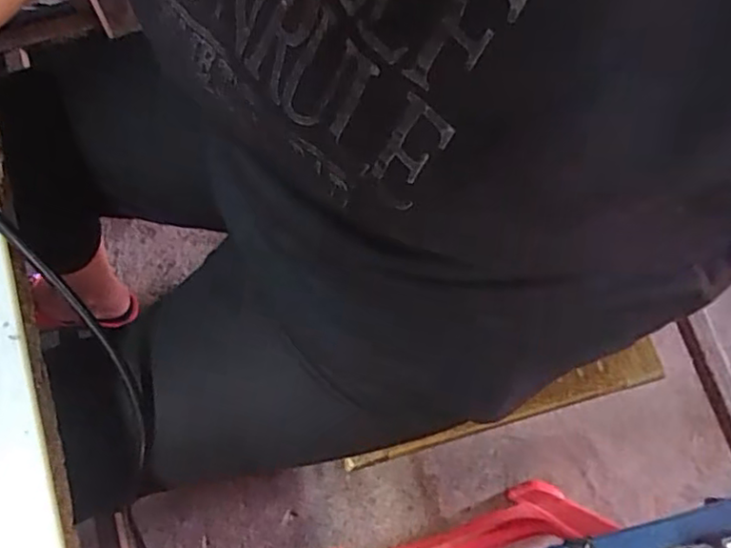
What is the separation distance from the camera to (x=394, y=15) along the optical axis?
20.3 cm

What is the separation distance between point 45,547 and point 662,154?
0.269 m

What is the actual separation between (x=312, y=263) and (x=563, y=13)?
20.0 cm

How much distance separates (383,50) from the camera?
21.0 cm

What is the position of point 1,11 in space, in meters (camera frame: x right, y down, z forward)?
(-0.184, -0.132, 0.300)

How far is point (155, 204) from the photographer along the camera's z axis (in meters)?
0.477

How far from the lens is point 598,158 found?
181 mm

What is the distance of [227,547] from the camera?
843mm

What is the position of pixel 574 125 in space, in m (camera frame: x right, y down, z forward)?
(0.053, -0.039, 0.179)

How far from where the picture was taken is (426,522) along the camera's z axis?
883 millimetres

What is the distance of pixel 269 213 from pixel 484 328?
0.124 metres

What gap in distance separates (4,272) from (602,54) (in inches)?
10.29

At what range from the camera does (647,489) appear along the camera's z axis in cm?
92.4

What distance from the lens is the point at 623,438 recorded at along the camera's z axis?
936 millimetres

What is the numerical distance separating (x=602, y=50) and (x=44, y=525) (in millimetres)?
270

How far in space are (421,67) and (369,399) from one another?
0.215 metres

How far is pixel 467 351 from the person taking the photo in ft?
1.104

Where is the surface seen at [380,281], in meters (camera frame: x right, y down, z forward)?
(0.005, 0.004, 0.322)
